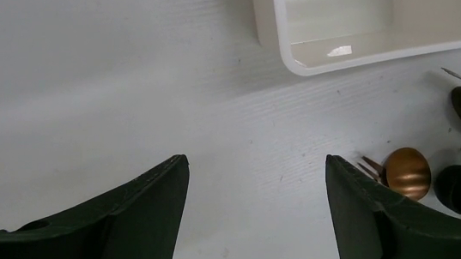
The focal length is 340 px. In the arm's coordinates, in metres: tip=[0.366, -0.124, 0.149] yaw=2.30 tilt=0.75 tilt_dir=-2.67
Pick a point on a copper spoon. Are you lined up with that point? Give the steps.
Copper spoon: at (408, 171)
Spot straight below the gripper: (223, 119)
Error right in the picture ~ 0.175 m
Error up in the picture ~ -0.059 m
Picture right, in the arm's axes = (cos(yaw), sin(yaw)) = (cos(2.30), sin(2.30)) = (-0.666, 0.746)
Picture up, in the arm's axes = (-sin(yaw), cos(yaw)) = (-0.746, -0.666)
Move = error right * picture right + error up * picture up = 0.175 * (-0.666, 0.746) + (-0.059) * (-0.746, -0.666) = (-0.073, 0.170) m
New position = tip + move = (0.366, -0.124) + (-0.073, 0.170) = (0.293, 0.046) m
Length of the move = sqrt((-0.073)**2 + 0.170**2) = 0.185 m
Lined up (within 0.02 m)? 0.185 >= 0.02, so no
